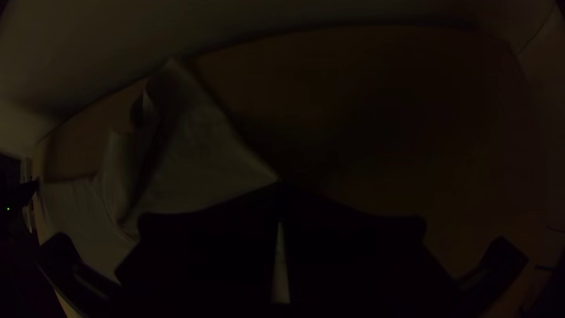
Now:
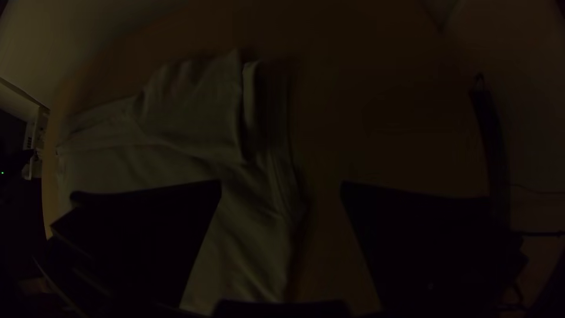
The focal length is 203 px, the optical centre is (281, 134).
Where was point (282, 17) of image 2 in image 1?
[351, 175]
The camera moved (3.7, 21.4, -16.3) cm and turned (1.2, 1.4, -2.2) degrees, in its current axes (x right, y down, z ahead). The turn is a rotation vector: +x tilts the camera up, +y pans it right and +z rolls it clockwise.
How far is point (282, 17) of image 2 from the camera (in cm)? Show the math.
Same point in image 1: (351, 175)
Lens distortion: too large to triangulate
Depth ≈ 28.2 cm
